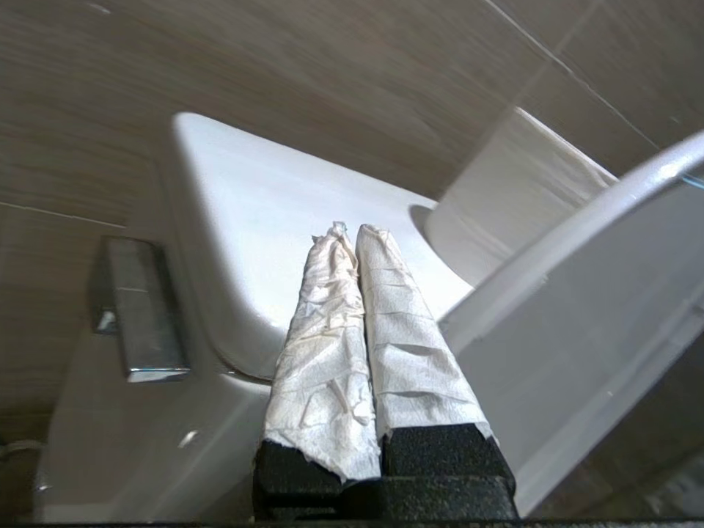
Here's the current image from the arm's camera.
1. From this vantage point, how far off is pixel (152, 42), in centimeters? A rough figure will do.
32 cm
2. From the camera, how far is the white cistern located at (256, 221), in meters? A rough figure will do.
0.22 m
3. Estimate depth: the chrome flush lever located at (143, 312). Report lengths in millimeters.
197 mm
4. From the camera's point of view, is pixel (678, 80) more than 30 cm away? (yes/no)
yes
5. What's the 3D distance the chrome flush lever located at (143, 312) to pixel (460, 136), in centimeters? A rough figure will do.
42 cm
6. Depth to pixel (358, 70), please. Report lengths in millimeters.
411 mm
